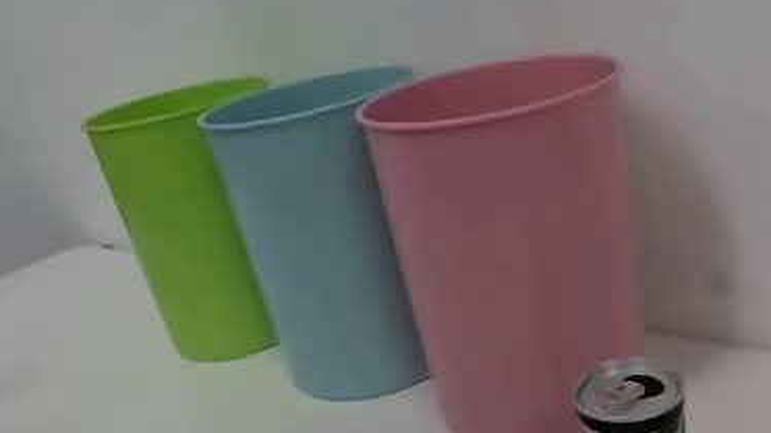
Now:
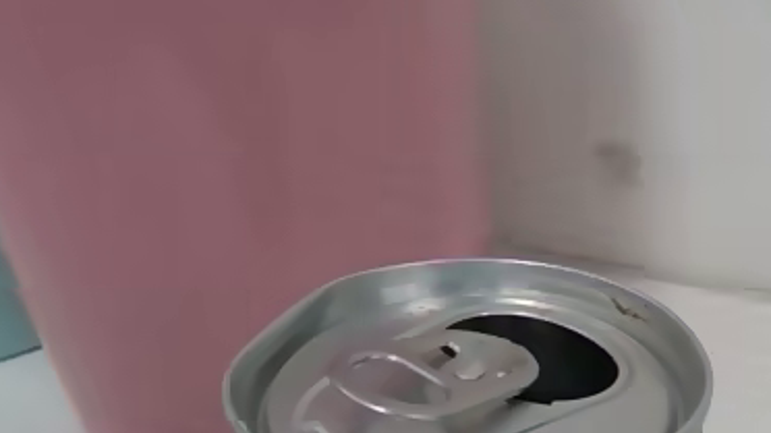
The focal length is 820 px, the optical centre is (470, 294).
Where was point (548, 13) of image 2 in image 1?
[677, 202]
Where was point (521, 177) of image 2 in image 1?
[667, 289]
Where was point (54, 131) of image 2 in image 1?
[464, 280]
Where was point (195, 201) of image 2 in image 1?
[517, 307]
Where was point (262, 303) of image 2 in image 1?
[541, 351]
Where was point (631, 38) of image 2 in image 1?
[722, 214]
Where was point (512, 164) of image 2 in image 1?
[662, 282]
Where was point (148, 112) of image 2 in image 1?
[502, 272]
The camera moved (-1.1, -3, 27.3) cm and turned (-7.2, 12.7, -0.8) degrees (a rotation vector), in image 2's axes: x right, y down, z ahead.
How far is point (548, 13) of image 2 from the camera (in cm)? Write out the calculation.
Same point in image 1: (677, 202)
Lens distortion: small
With the camera's turn undone = (677, 202) rotated by (7.2, -12.7, 0.8) degrees = (495, 101)
Parallax in y = 101 - 13 = 88 px
Pixels from centre = 101 - 294 = -193 px
Depth = (focal length * move down - pixels from centre * move ahead) / parallax = (820 * (-3) - (-193) * 27.3) / 88 = (-2460 - (-5268.9)) / 88 = 2808.9 / 88 = 31.9 cm
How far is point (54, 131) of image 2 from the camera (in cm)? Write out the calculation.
Same point in image 1: (464, 280)
Lens distortion: small
With the camera's turn undone = (464, 280) rotated by (7.2, -12.7, 0.8) degrees = (279, 173)
Parallax in x = 279 - 54 = 225 px
Pixels from centre = 279 - 470 = -191 px
Depth = (focal length * move right - pixels from centre * move ahead) / parallax = (820 * (-1.1) - (-191) * 27.3) / 225 = (-902 - (-5214.3)) / 225 = 4312.3 / 225 = 19.2 cm
